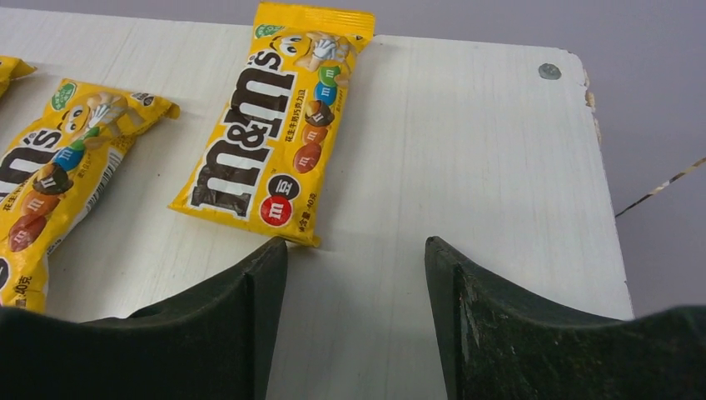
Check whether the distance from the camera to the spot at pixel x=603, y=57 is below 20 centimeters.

no

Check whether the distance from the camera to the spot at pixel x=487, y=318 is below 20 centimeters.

yes

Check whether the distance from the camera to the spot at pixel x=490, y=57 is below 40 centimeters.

yes

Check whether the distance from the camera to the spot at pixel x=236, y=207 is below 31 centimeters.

yes

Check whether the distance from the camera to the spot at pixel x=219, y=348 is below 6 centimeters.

no

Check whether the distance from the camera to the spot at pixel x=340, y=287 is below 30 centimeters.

yes

